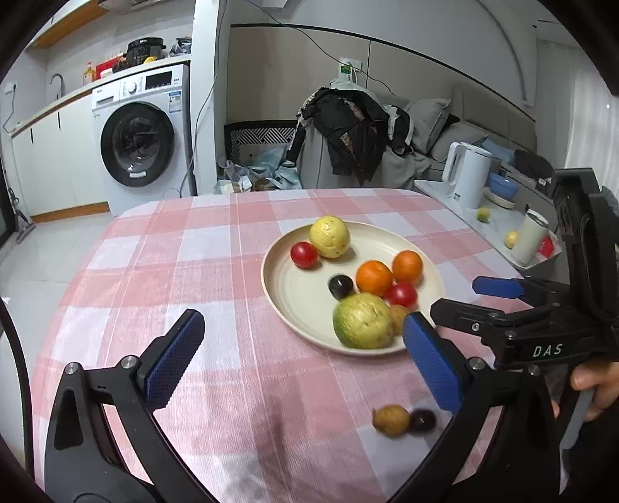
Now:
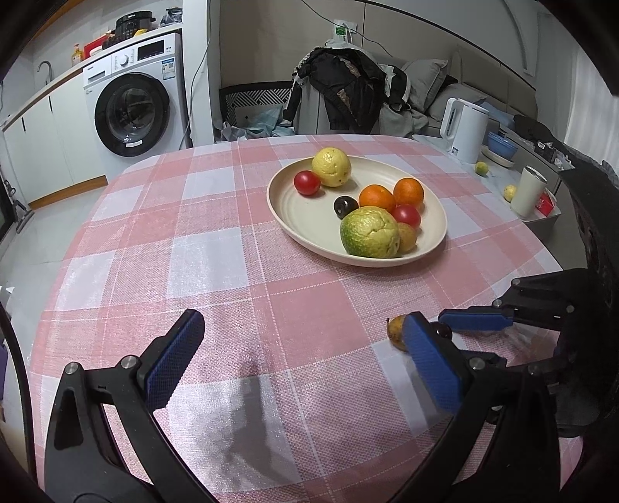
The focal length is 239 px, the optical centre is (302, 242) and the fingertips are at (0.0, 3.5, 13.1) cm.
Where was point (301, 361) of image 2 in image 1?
[287, 442]
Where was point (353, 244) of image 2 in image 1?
[344, 336]
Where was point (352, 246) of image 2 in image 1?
[344, 337]
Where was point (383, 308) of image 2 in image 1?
[372, 393]
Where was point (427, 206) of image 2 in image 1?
[426, 277]
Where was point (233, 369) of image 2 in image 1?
[224, 445]
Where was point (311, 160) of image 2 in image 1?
[309, 228]
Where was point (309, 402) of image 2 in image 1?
[293, 475]
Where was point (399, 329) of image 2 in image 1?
[384, 420]
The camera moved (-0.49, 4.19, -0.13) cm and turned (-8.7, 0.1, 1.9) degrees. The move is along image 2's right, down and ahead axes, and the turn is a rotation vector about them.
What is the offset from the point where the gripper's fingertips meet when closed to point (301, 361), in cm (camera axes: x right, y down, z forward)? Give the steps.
Match in image 1: (287, 442)
Lens distortion: too large to triangulate
Estimated depth: about 14.2 cm
Right of the camera: about -0.1 cm
Down from the camera: about 7.8 cm
From the fingertips = (right, down, depth) - fingertips = (-0.1, 7.8, 14.2) - (0.0, 3.5, 13.1) = (-0.1, 4.3, 1.1) cm
Would closing now pinch that exact spot? no
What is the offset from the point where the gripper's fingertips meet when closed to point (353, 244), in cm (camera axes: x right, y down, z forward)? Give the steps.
Match in image 1: (344, 336)
Lens distortion: too large to triangulate
Estimated depth: about 17.8 cm
Right of the camera = (x - centre x) * depth / focal length = (353 - 302) * 17.8 / 239 = 3.8 cm
Down from the camera = (y - centre y) * depth / focal length = (244 - 242) * 17.8 / 239 = 0.1 cm
From the fingertips = (right, down, depth) - fingertips = (3.8, 0.1, 17.8) - (0.0, 3.5, 13.1) = (3.8, -3.4, 4.7) cm
Would closing now pinch that exact spot? no
